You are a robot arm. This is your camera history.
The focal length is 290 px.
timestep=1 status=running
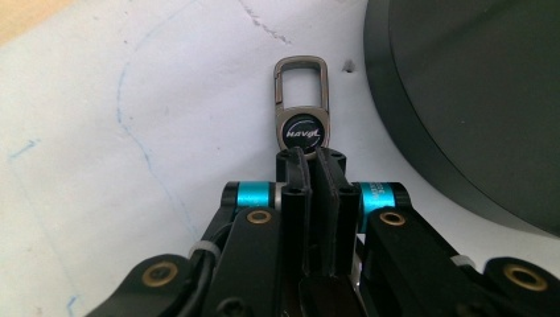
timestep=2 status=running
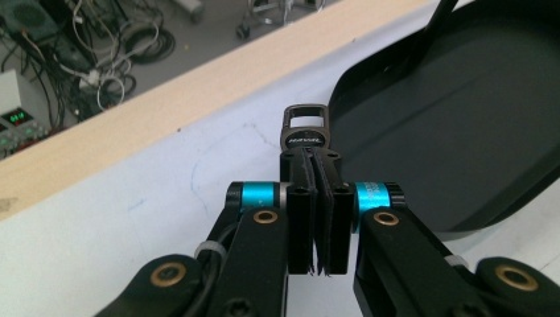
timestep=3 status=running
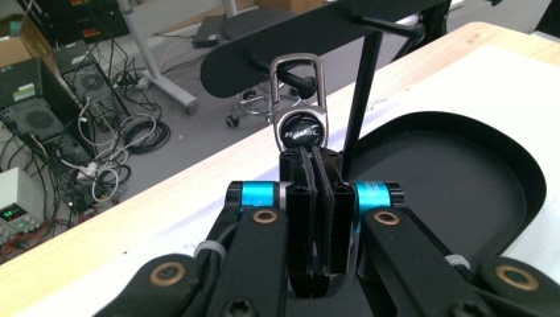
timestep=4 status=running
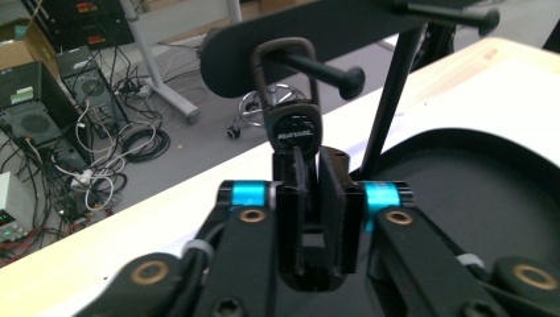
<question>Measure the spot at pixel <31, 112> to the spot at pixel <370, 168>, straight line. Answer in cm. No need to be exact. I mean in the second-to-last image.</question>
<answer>Around 132 cm.</answer>
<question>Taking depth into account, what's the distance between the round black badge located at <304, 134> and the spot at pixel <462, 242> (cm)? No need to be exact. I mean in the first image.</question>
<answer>Roughly 7 cm in a straight line.</answer>
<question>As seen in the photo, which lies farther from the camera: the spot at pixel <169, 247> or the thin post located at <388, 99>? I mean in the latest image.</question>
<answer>The spot at pixel <169, 247> is further.</answer>
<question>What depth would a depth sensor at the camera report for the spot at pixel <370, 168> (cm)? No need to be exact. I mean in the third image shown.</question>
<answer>Roughly 31 cm.</answer>
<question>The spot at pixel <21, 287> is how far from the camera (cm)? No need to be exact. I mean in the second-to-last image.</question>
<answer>Approximately 28 cm.</answer>
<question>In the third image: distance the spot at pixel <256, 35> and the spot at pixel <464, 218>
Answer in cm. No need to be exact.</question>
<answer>My estimate is 25 cm.</answer>
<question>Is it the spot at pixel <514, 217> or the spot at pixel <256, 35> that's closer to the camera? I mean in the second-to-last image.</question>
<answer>The spot at pixel <256, 35> is in front.</answer>
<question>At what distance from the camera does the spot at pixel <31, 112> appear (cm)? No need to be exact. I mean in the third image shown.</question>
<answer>It's 109 cm away.</answer>
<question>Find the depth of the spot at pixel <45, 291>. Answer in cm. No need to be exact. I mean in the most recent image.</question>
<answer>Close to 25 cm.</answer>
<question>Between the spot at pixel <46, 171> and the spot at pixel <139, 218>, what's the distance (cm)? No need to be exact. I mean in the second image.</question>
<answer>Close to 13 cm.</answer>
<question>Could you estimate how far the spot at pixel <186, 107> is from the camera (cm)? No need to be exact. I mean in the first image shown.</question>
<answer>Somewhere near 12 cm.</answer>
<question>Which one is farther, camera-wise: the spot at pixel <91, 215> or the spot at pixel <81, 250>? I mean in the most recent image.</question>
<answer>The spot at pixel <91, 215> is the farther one.</answer>
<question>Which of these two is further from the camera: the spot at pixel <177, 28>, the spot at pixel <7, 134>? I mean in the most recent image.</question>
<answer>Farther: the spot at pixel <177, 28></answer>
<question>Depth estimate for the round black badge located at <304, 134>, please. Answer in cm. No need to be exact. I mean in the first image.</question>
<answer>10 cm from the camera.</answer>
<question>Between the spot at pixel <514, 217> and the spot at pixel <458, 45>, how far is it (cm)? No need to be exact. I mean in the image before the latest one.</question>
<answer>About 37 cm apart.</answer>
